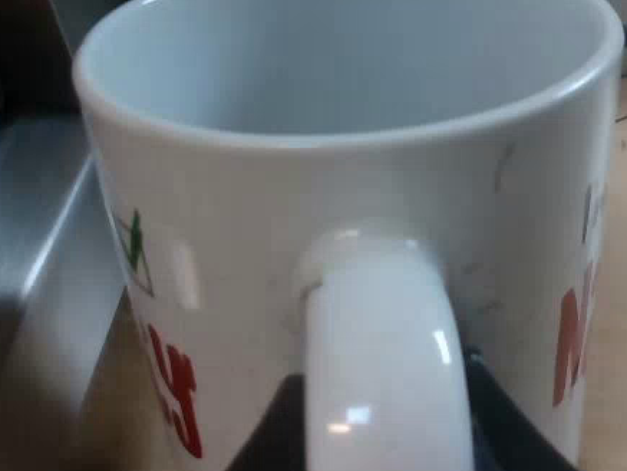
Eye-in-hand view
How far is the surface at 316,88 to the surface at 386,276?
82 mm

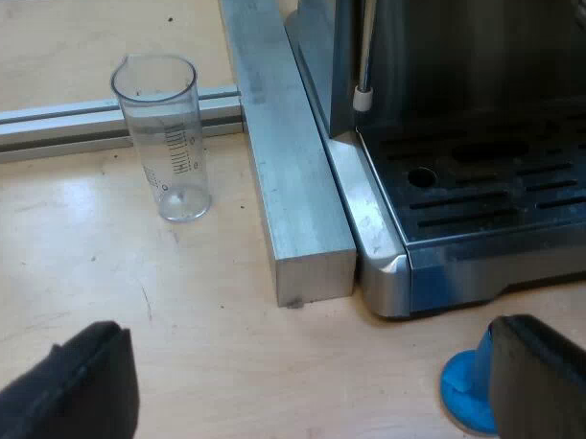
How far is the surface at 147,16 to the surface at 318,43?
291 mm

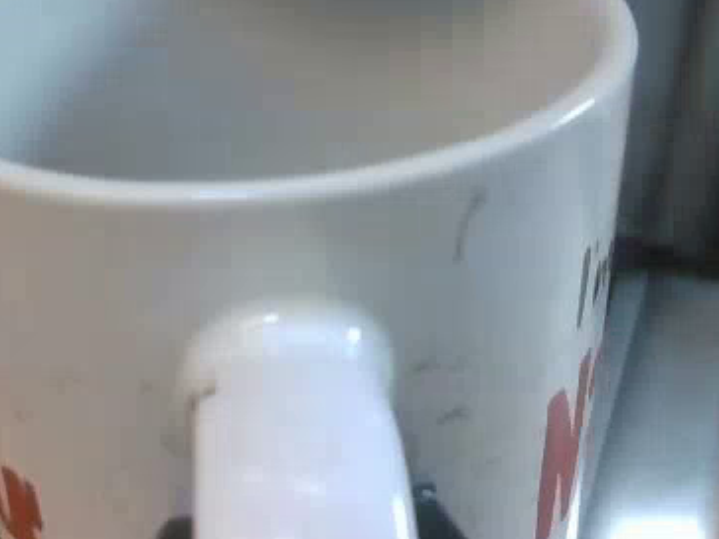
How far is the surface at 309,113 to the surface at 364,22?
14 mm

